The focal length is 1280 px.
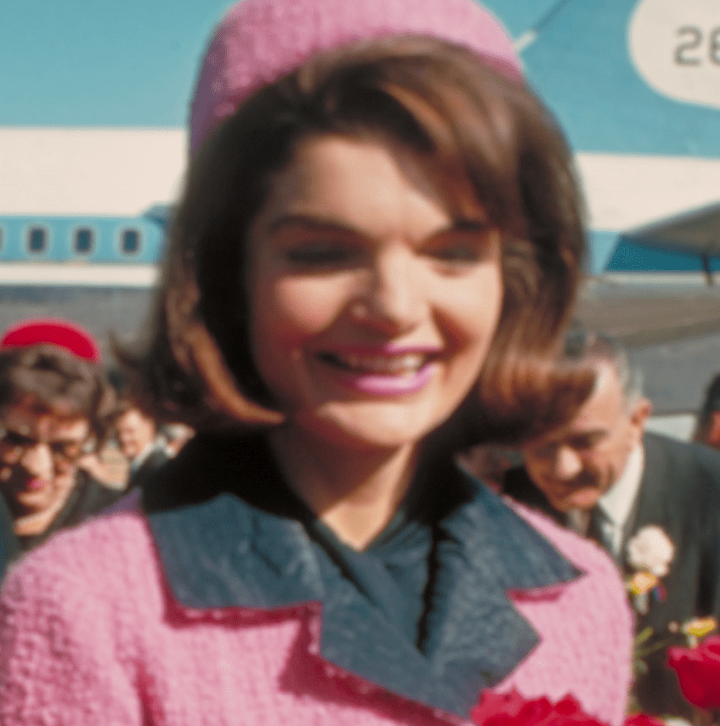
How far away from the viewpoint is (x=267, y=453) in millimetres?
1359

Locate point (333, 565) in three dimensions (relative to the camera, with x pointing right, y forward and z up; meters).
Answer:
(-0.03, 1.31, -0.21)

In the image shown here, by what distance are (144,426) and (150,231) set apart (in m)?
8.35

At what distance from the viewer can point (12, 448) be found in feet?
12.4

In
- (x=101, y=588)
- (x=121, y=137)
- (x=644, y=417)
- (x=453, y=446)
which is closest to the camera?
(x=101, y=588)

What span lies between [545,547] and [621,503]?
246cm

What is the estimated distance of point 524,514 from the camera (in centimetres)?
149

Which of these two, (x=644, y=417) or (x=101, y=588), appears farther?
(x=644, y=417)

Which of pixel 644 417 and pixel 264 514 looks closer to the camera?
pixel 264 514

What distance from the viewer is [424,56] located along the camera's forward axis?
1.23m

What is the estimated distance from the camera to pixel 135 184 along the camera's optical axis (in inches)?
596

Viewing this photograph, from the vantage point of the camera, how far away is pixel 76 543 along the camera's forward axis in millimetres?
1200

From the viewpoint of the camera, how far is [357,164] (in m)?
1.19

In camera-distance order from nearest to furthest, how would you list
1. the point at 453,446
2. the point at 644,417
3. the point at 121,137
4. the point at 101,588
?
the point at 101,588
the point at 453,446
the point at 644,417
the point at 121,137

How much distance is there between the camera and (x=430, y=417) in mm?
1279

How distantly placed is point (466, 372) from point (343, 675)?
333 millimetres

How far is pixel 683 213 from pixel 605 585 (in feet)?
47.7

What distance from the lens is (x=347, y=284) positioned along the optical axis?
3.96ft

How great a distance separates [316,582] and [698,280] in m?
14.2

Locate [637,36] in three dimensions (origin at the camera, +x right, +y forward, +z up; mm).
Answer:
(3549, 17689, 4189)

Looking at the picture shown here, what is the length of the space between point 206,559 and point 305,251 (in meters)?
0.31

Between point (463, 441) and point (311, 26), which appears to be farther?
point (463, 441)

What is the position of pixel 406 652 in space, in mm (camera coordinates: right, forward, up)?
(45, 1209, -275)
